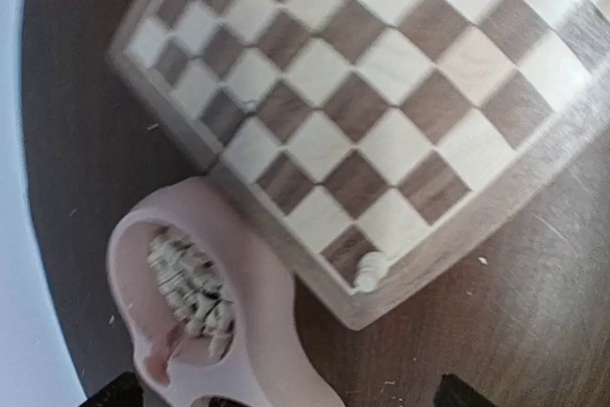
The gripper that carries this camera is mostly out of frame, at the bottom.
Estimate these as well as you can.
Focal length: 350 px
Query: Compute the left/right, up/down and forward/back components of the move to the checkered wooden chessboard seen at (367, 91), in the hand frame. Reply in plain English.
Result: From the current fingertip position, the checkered wooden chessboard is reached by moving 4.0cm right, 7.5cm up and 12.2cm forward.
